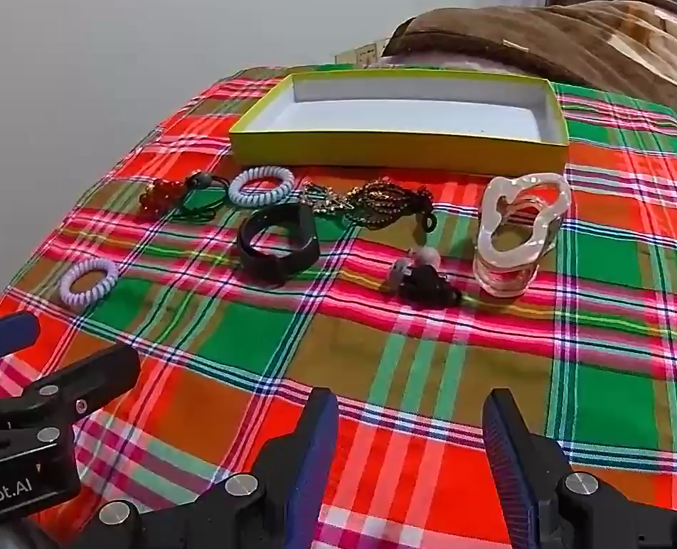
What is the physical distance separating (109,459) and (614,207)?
0.360 metres

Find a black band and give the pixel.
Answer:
[277,238]

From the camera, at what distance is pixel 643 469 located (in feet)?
0.473

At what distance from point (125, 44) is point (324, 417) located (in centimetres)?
103.8

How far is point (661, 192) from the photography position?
0.274 meters

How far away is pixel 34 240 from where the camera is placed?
0.862m

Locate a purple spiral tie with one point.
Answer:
[88, 283]

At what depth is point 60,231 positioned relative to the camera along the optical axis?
36.8 centimetres

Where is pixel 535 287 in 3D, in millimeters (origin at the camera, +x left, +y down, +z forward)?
(-111, 7, 231)

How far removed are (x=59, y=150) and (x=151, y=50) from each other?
1.018 feet

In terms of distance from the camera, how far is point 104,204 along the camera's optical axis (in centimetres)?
38.0

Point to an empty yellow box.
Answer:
(397, 146)

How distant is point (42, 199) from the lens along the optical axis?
841 millimetres

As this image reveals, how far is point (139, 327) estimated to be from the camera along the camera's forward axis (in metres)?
0.259

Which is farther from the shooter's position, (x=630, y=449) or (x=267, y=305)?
(x=267, y=305)

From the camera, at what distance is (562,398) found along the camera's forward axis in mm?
180

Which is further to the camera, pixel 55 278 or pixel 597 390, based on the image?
pixel 55 278

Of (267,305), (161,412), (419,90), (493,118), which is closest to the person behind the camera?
(161,412)

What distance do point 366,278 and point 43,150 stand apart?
920 mm

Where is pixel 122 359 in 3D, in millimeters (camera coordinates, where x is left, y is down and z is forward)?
(85, 31, 153)
